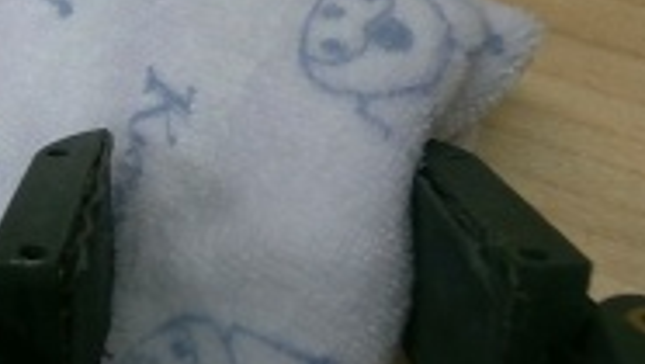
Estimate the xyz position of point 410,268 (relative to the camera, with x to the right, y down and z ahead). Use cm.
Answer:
(0.9, 0.9, 8.4)

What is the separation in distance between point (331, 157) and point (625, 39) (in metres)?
0.060

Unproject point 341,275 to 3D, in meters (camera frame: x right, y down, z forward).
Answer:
(0.002, 0.010, 0.080)

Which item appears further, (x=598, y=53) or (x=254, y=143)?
(x=598, y=53)

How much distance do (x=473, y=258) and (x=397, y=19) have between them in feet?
0.118

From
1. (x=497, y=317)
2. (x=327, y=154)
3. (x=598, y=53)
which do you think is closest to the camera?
(x=497, y=317)

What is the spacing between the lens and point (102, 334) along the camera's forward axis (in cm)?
7.5

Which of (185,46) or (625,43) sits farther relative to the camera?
(625,43)

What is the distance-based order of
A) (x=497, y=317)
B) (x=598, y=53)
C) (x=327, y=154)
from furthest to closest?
(x=598, y=53)
(x=327, y=154)
(x=497, y=317)

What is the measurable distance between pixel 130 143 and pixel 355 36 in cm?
3.2

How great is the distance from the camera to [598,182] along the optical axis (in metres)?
0.119

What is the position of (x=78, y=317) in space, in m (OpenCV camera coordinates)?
(-0.022, 0.012, 0.067)

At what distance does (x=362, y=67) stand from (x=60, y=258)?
0.155 feet

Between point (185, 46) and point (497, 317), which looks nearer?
point (497, 317)

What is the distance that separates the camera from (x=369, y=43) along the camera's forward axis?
97 millimetres

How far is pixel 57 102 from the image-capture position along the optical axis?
0.330ft

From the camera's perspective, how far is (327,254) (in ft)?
0.278

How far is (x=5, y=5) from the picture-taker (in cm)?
10.7

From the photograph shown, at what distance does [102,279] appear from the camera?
0.075m

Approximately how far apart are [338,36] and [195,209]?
0.029 m

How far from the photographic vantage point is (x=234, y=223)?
3.61 inches

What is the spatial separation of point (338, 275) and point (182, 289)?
0.017 meters

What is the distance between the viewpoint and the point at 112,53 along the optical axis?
10.3 cm
